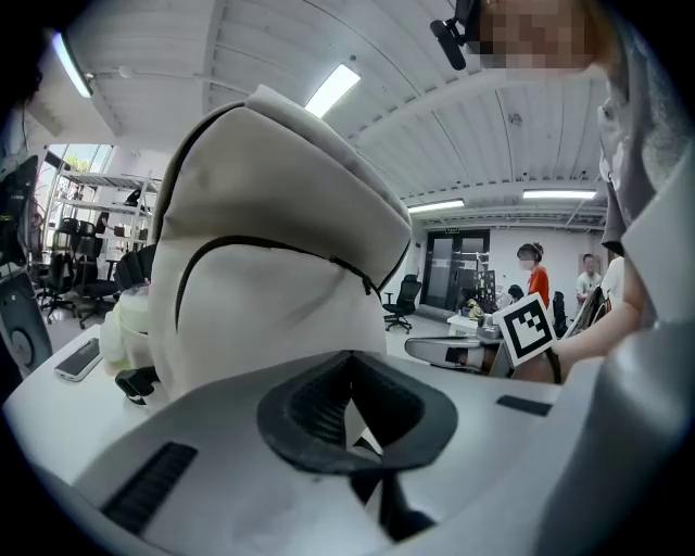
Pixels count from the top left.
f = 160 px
[request] How much distance separates the camera from the bag at <273, 294>? Use centimeters. Number only.
[reply] 13
[request] Can you tell how far pixel <417, 238> is from the camera? Use centimeters. Number only.
[reply] 428
[request] For my depth test, please say which of pixel <295, 206> and pixel <493, 198> is the farther object.
[reply] pixel <493, 198>
[request] I'm wondering how far pixel <493, 198> is from the bag at <273, 294>. Use centimeters. Number only.
[reply] 403
[request] depth from camera for pixel <433, 254>
Use centimeters. Number only.
[reply] 438
[request] quick check: pixel <466, 349> or pixel <489, 251> closer to cam?
[reply] pixel <466, 349>
[request] Checking: how far is pixel <489, 251> from pixel <466, 349>? Use centimeters. Number only.
[reply] 468
[request] Estimate the distance between the camera and pixel <380, 203>. Use centimeters. Number only.
[reply] 17
